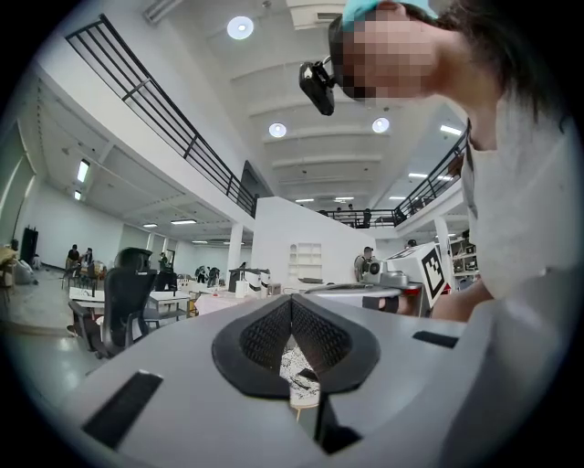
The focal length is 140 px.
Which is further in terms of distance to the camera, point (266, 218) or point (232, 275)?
point (266, 218)

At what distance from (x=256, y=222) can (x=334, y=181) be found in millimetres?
4550

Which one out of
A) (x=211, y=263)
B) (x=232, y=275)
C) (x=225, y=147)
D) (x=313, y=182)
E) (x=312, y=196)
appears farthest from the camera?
(x=312, y=196)

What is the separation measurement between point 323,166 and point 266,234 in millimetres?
4057

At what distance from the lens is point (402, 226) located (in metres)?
4.509

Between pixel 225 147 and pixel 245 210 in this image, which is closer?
pixel 225 147

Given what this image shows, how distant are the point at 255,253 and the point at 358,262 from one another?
3.053 meters

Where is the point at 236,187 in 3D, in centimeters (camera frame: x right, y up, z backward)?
(-161.7, 129.3, -389.6)

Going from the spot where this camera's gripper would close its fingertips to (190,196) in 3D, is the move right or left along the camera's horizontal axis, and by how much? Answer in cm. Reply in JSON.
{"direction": "left", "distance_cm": 197.4}

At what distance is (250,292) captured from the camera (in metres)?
2.619

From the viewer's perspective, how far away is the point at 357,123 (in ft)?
12.871

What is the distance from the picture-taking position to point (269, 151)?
532.2 cm

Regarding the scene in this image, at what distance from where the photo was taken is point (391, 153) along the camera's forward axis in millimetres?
4500

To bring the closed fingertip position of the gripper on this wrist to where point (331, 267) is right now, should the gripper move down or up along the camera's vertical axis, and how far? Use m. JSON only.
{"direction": "down", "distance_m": 0.967}

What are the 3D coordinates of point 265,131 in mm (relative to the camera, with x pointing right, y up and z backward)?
(-911, 3710, -4439)

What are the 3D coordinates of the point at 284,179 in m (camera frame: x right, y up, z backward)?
(-0.318, 2.607, -6.765)

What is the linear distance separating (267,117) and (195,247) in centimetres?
654.0

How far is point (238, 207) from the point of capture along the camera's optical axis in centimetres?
367.1

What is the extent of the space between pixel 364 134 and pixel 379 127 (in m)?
1.523

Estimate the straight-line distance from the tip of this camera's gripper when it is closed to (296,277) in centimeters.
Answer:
391.8

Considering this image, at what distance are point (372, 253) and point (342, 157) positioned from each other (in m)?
4.221

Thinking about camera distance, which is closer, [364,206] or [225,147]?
[225,147]

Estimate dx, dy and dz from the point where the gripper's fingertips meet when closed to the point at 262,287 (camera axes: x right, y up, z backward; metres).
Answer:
(-0.706, -1.356, -3.125)

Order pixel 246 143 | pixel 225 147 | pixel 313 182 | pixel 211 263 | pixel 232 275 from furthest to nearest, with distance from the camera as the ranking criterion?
1. pixel 313 182
2. pixel 211 263
3. pixel 246 143
4. pixel 225 147
5. pixel 232 275

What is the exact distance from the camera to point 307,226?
13.773 feet

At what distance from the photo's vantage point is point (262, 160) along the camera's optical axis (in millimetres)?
5224

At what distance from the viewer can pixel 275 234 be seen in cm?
436.1
